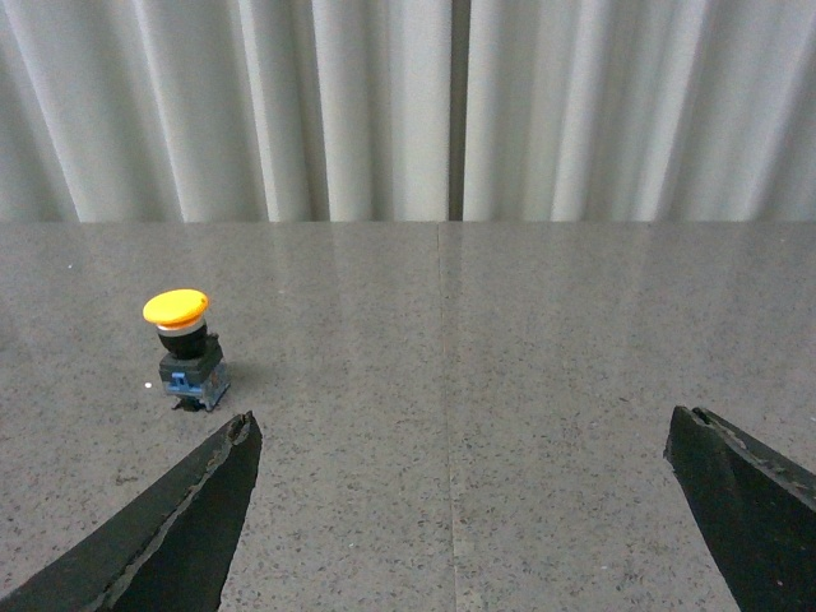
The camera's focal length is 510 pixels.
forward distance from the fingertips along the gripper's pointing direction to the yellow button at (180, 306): 20.0 cm
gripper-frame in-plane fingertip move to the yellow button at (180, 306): Left by 15.2 cm; down by 8.6 cm
